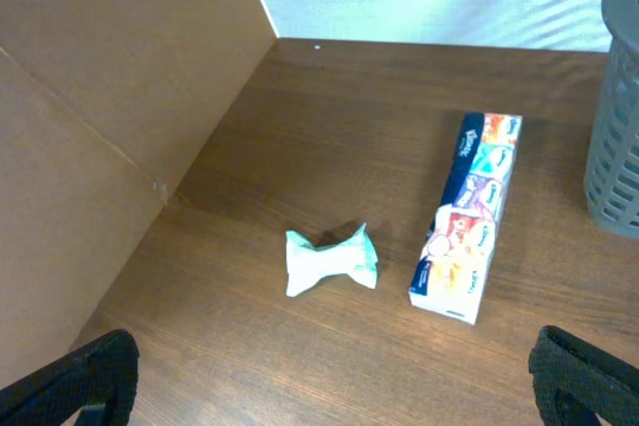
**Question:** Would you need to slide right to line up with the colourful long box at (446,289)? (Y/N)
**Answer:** Y

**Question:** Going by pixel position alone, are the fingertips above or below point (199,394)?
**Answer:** above

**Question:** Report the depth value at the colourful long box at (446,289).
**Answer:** 0.405 meters

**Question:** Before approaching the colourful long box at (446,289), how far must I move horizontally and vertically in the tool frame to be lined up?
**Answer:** 0.105 meters right, 0.177 meters down

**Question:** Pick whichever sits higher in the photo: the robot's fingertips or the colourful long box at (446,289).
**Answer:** the colourful long box at (446,289)

